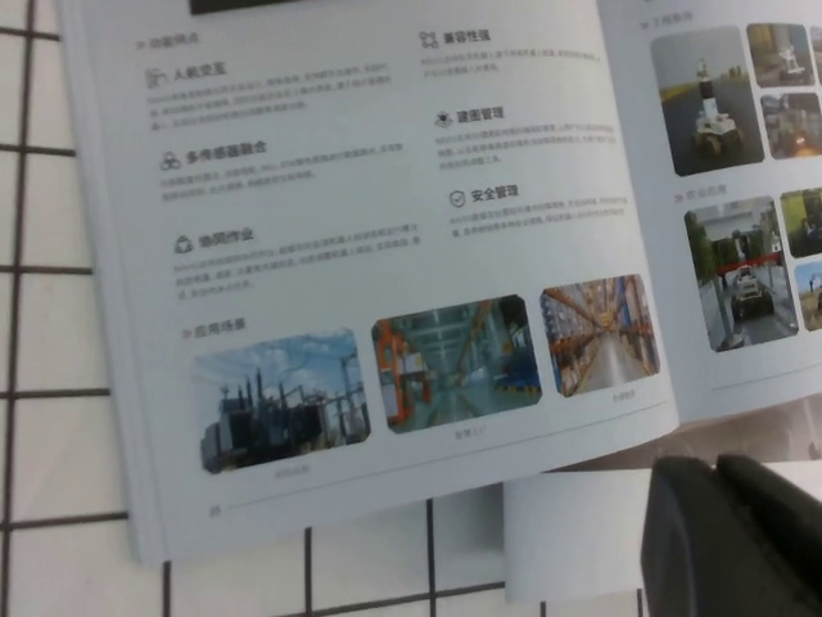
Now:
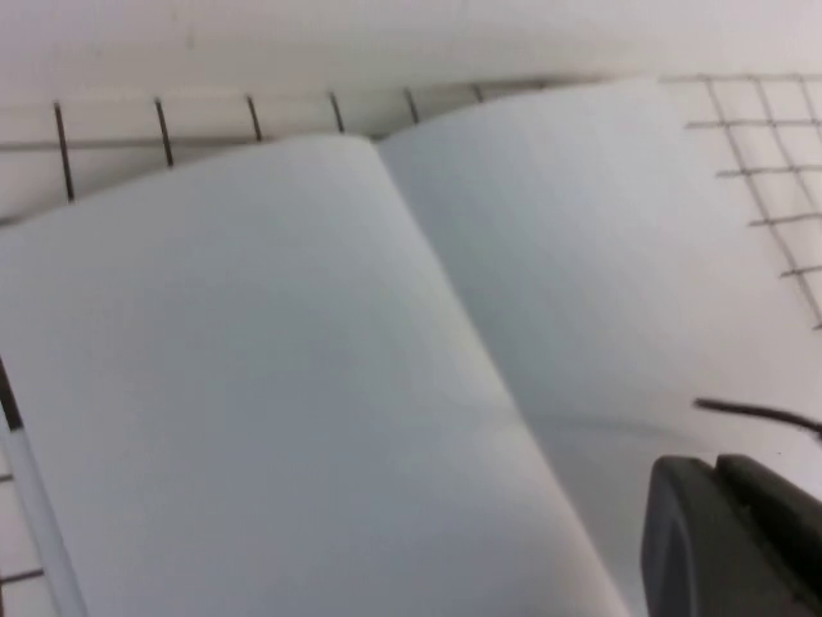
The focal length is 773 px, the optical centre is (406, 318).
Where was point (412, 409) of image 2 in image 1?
[519, 126]
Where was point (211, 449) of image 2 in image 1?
[286, 105]
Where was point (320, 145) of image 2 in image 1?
out of view
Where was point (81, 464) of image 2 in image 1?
[138, 79]
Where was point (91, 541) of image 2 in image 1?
[137, 166]
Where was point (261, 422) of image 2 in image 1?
[348, 91]
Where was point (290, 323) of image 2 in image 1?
out of view
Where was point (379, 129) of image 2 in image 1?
out of view
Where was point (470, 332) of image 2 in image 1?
[602, 61]
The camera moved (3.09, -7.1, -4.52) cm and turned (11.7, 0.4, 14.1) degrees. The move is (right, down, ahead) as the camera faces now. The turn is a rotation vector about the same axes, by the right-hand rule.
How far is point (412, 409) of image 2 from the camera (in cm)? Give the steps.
In image 1: (519, 126)
Lens distortion: small
Corrected for the turn = (519, 126) rotated by (-11.7, -0.4, -14.1) degrees = (480, 266)
Disparity in y = 266 - 409 = -143 px
Pixels from centre = 266 - 318 = -52 px
Depth = (focal length · move down - pixels from centre · move ahead) / disparity = (773 · (-7.1) - (-52) · (-4.52)) / (-143) = (-5488.3 - 235.04) / (-143) = -5723.34 / (-143) = 40.0 cm
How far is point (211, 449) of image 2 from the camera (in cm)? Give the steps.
In image 1: (286, 105)
Lens distortion: small
Corrected for the turn = (286, 105) rotated by (-11.7, -0.4, -14.1) degrees = (256, 301)
Disparity in y = 301 - 449 = -148 px
Pixels from centre = 301 - 318 = -17 px
Depth = (focal length · move down - pixels from centre · move ahead) / disparity = (773 · (-7.1) - (-17) · (-4.52)) / (-148) = (-5488.3 - 76.84) / (-148) = -5565.14 / (-148) = 37.6 cm
